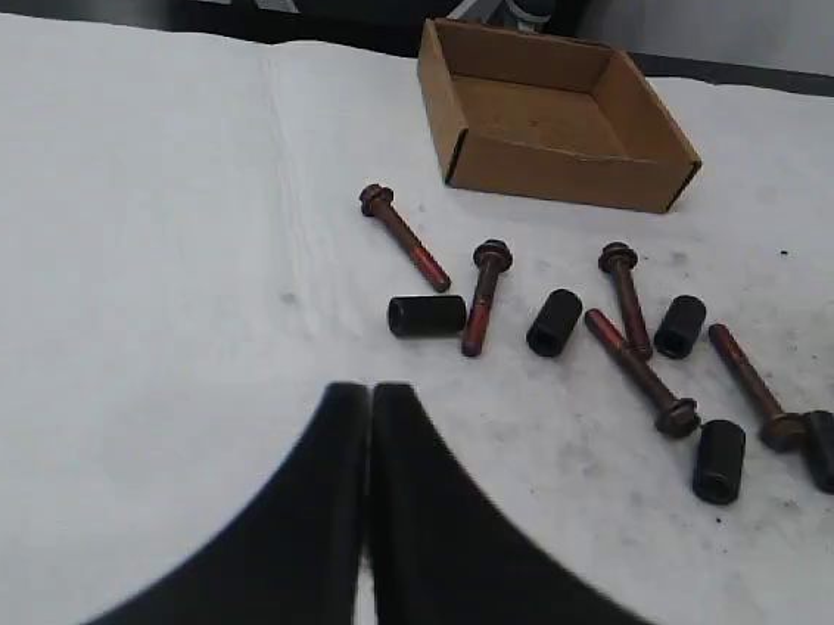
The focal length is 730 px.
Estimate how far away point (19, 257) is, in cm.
32.8
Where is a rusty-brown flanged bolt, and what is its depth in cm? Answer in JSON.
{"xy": [678, 419], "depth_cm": 29.7}
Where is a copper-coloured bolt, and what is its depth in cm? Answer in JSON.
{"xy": [491, 257], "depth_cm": 35.7}
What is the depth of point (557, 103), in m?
0.498
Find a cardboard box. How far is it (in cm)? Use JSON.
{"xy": [547, 117], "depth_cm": 48.7}
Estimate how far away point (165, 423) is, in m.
0.274
